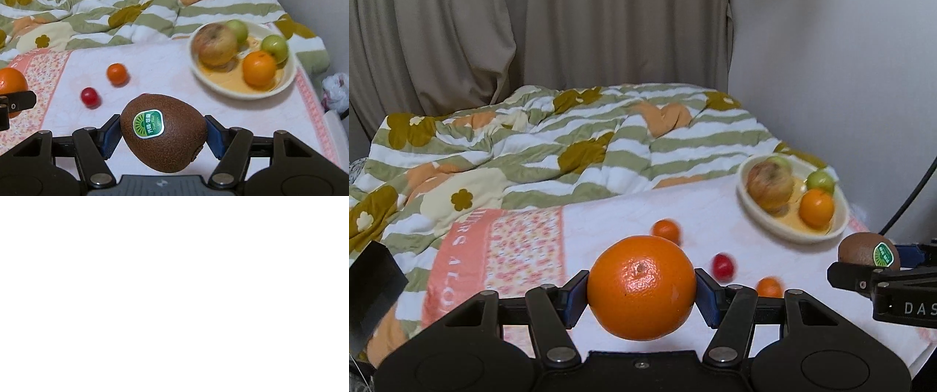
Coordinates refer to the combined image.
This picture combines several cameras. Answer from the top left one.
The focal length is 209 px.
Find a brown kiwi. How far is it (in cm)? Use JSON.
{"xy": [163, 131], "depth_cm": 11.1}
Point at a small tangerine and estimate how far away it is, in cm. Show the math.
Position in the image: (117, 73)
Opposite edges: (112, 64), (122, 83)
Span in the image = √((122 − 112)² + (83 − 64)²) = 21 px
Physical span ≈ 3.8 cm
Depth = focal length × physical span ÷ span in the image = 209 × 3.8 ÷ 21 = 37.8 cm
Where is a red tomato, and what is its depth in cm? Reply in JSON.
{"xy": [89, 95], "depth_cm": 32.2}
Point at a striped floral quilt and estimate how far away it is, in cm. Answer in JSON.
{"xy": [116, 9], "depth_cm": 89.3}
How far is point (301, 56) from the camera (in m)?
0.50
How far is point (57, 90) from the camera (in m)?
0.37
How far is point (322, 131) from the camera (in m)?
0.24
